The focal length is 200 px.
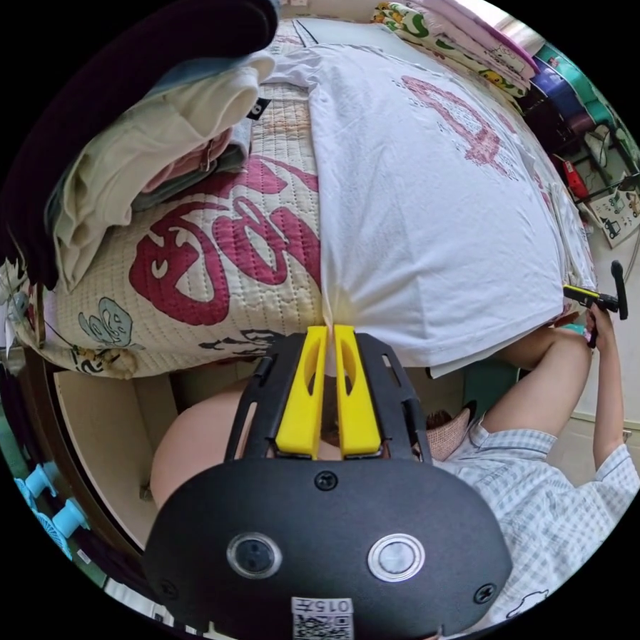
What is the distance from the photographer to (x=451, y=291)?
0.170 meters

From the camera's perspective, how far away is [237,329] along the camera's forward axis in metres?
0.169

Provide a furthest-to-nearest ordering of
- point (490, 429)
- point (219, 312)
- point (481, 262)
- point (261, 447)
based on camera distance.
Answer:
point (490, 429)
point (481, 262)
point (219, 312)
point (261, 447)

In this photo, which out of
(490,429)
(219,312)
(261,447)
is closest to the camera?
(261,447)

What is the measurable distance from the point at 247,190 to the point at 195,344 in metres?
0.152

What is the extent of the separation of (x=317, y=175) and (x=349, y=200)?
46 mm

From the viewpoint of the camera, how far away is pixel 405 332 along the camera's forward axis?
167 millimetres

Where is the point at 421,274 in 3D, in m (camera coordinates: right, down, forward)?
(0.092, -0.042, 0.166)

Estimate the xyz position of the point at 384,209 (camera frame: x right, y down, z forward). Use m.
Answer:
(0.059, -0.102, 0.163)

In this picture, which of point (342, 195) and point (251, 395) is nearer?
point (251, 395)

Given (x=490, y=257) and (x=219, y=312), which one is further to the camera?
(x=490, y=257)

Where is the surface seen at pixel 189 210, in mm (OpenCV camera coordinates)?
(-120, -99, 145)

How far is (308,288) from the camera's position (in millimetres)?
166

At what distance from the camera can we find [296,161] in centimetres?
17.3

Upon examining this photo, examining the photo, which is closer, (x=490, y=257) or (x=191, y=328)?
(x=191, y=328)

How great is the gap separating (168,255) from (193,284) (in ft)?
0.118

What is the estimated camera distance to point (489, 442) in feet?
0.944

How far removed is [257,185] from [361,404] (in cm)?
19.4

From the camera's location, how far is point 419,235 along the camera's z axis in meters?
0.167

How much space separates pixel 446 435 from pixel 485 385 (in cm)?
47.4

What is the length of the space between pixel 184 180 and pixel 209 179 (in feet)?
0.085

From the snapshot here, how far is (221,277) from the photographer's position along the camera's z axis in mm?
146

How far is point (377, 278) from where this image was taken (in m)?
0.161
